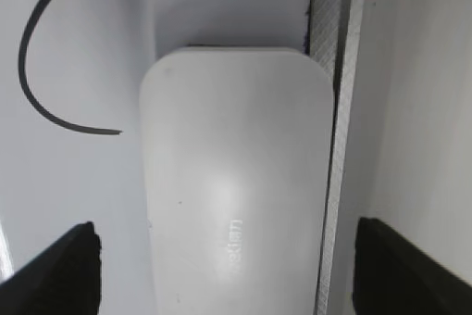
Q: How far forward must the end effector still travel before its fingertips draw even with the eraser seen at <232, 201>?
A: 1.2 inches
